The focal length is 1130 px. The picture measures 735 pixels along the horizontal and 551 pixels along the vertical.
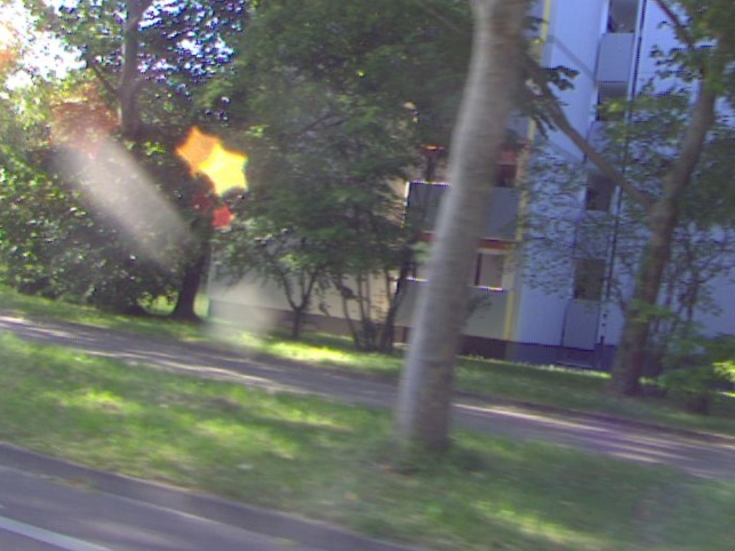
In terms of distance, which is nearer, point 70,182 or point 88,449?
point 88,449

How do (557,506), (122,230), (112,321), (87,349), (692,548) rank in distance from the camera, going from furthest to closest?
(122,230)
(112,321)
(87,349)
(557,506)
(692,548)

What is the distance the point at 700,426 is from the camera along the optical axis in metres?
15.3

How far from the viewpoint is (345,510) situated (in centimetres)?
809

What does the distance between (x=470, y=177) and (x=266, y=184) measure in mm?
13529

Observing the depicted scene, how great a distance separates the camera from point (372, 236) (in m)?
23.6

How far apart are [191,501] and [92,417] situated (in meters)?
2.14

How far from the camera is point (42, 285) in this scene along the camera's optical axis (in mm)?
27989

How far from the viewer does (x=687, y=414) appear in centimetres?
1672

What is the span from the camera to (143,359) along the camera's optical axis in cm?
1723

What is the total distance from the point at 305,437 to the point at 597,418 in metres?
6.18

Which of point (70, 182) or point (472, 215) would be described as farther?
point (70, 182)

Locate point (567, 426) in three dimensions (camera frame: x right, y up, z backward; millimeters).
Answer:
(2583, -1893, -14527)

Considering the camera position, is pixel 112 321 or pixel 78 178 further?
pixel 78 178

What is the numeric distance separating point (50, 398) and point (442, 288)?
4.70 m

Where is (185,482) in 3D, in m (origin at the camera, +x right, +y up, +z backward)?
(-1.40, -1.54, -8.62)

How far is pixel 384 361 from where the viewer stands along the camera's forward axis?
19000 millimetres

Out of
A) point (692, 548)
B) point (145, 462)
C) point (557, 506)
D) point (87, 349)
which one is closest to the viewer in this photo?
point (692, 548)

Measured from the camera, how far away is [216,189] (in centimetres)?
2348

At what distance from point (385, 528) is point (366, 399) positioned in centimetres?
746

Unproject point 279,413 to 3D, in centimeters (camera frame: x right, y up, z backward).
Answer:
(-93, -141, -1194)

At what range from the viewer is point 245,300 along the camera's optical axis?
119ft

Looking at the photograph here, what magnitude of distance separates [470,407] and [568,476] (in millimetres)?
5800
